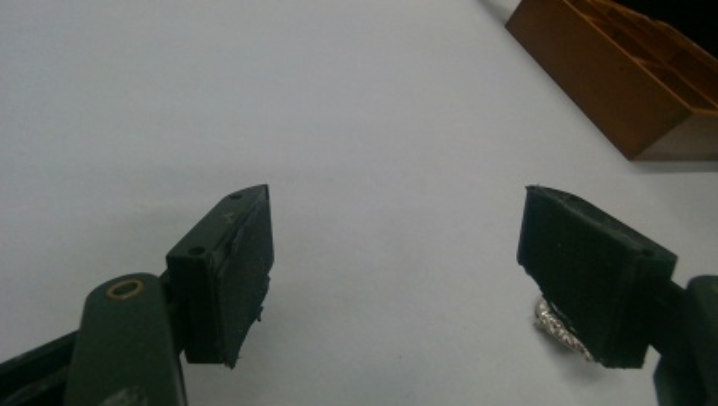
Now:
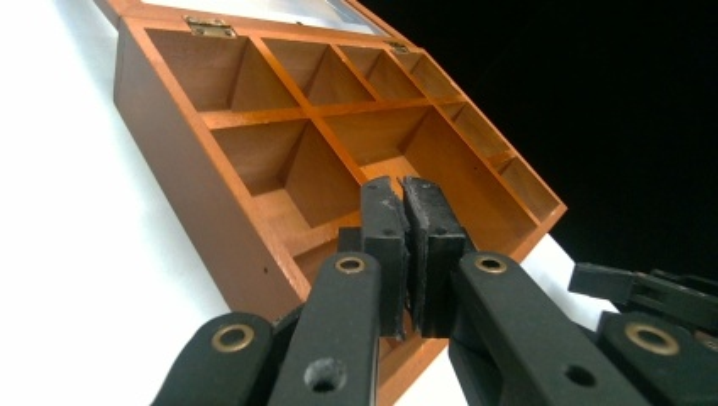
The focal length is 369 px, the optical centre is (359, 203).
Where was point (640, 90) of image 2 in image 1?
out of view
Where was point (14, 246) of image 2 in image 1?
[499, 60]
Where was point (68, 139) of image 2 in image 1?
[496, 34]
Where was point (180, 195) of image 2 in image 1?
[554, 57]
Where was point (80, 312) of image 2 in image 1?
[527, 85]
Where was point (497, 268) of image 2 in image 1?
on the gripper
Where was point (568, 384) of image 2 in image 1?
on the gripper
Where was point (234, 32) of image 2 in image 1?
out of view
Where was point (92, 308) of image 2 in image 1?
[530, 86]
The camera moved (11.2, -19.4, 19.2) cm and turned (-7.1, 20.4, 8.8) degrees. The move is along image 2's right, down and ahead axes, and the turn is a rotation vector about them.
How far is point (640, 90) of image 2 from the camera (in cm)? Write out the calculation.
In image 1: out of view, so can't triangulate
Depth ≈ 77.5 cm
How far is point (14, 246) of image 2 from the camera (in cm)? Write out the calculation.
In image 1: (499, 60)
Lens distortion: small
With the camera's turn undone = (499, 60) rotated by (7.1, -20.4, -8.8) degrees = (339, 4)
Parallax in x = 339 − 14 = 325 px
Pixels from centre = 339 − 359 = -20 px
Depth = (focal length × move right − pixels from centre × move ahead) ÷ parallax = (369 × 11.2 − (-20) × 19.2) ÷ 325 = (4132.8 − (-384)) ÷ 325 = 4516.8 ÷ 325 = 13.9 cm
